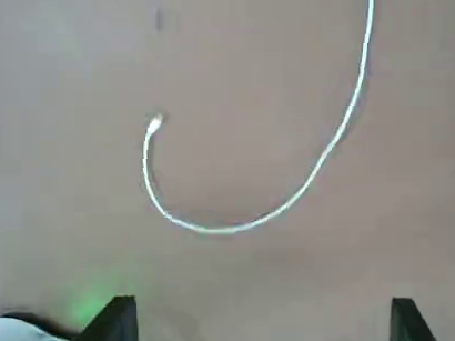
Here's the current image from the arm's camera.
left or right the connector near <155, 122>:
left
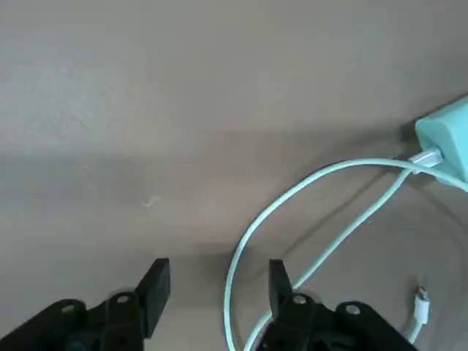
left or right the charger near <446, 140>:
right
